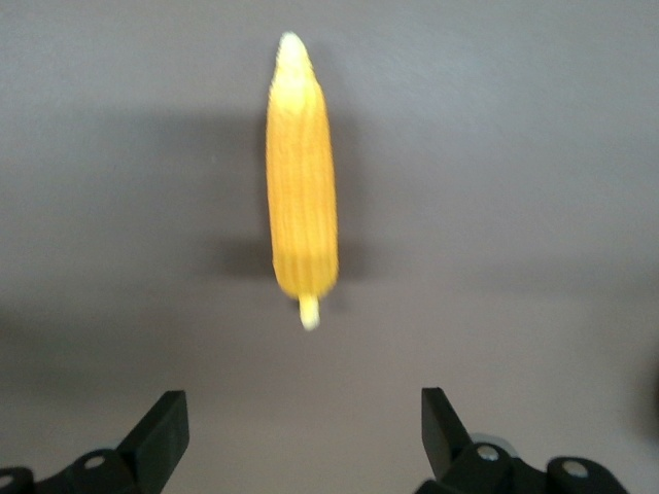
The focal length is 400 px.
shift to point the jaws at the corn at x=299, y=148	Left by 1.0 cm, then up by 11.4 cm.
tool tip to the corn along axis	11.7 cm.
